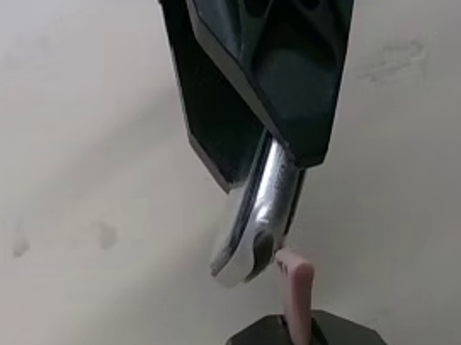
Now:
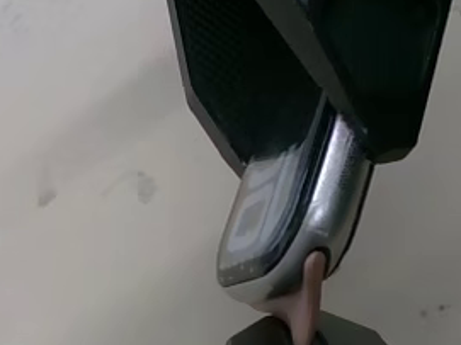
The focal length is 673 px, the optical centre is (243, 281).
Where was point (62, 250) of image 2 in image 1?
[34, 295]
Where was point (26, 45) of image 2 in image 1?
[4, 111]
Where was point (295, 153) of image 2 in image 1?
moved
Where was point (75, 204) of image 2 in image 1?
[46, 254]
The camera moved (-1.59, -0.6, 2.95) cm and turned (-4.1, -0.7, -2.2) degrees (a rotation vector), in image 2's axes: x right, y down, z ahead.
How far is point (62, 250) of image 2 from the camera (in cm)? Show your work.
In image 1: (34, 295)
Lens distortion: small
Corrected for the turn = (34, 295) rotated by (4.1, 0.7, 2.2) degrees = (43, 239)
Disparity in x = 43 - 62 = -19 px
Pixels from centre = 43 - 243 = -200 px
Depth = (focal length * move right - pixels from centre * move ahead) / disparity = (673 * (-1.59) - (-200) * 2.95) / (-19) = (-1070.07 - (-590)) / (-19) = -480.07 / (-19) = 25.3 cm
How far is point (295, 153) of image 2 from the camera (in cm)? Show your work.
In image 1: it moved, so can't triangulate
Depth ≈ 9.3 cm
